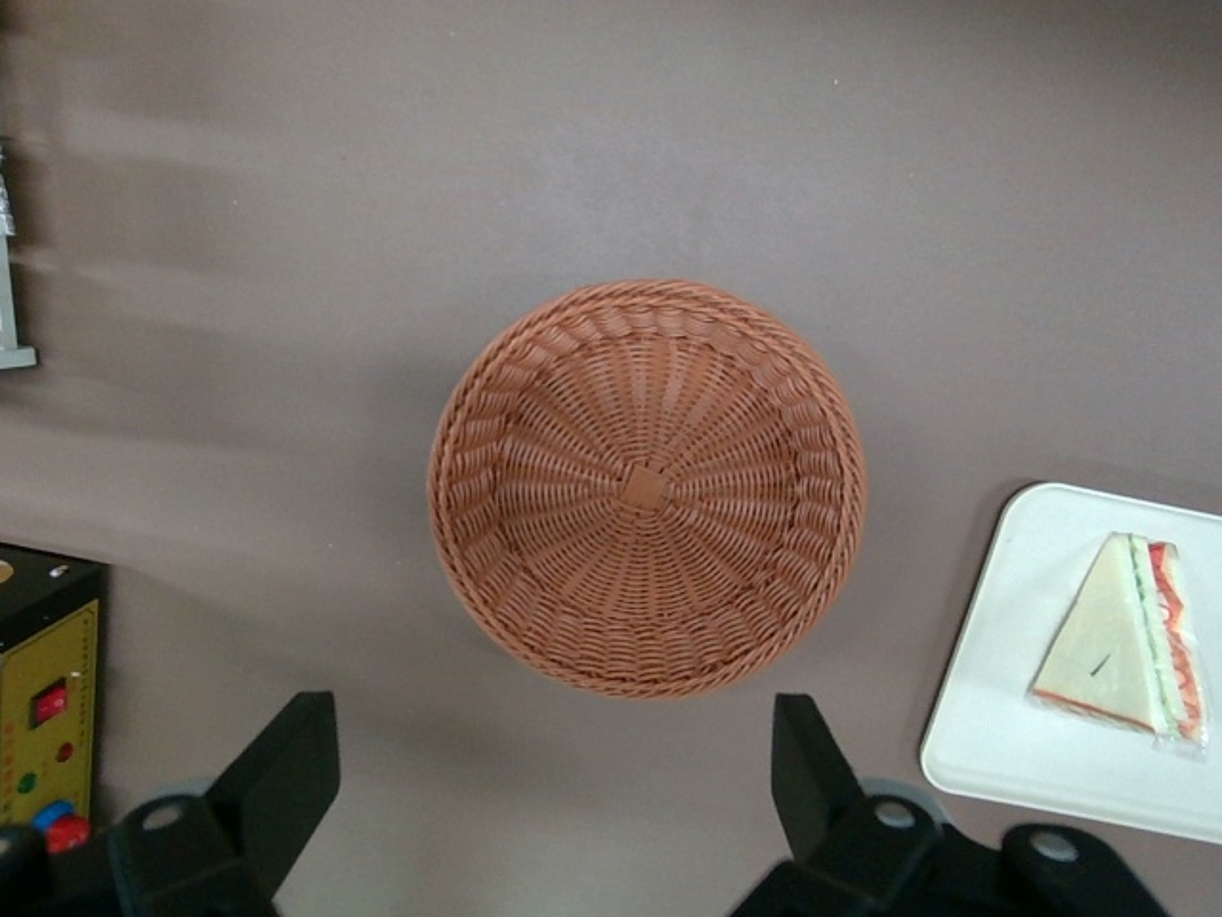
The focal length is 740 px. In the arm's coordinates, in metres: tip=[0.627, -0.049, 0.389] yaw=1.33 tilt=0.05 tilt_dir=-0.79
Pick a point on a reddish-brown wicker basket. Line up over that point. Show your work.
Reddish-brown wicker basket: at (646, 476)
Spot straight below the gripper: (609, 432)
Offset right in the image ≈ 0.025 m
Offset up in the image ≈ -0.032 m
Image right, in the arm's axes = (cos(yaw), sin(yaw)) = (cos(1.33), sin(1.33)) = (0.238, 0.971)
Image up, in the arm's axes = (-sin(yaw), cos(yaw)) = (-0.971, 0.238)
Move = offset right × image right + offset up × image up = 0.025 × (0.238, 0.971) + (-0.032) × (-0.971, 0.238) = (0.037, 0.017) m
New position = tip + move = (0.627, -0.049) + (0.037, 0.017) = (0.664, -0.032) m
Distance to move = √(0.037² + 0.017²) = 0.041 m
Lined up before the move (within 0.02 m)? 0.041 ≥ 0.02, so no
